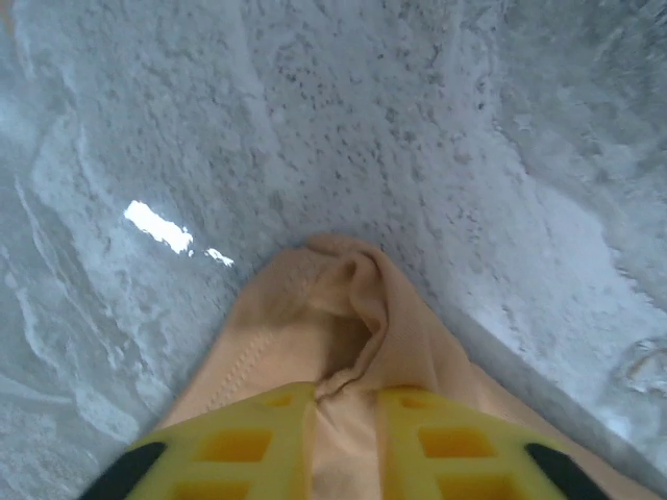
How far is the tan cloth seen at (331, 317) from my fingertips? 20 millimetres, roughly.
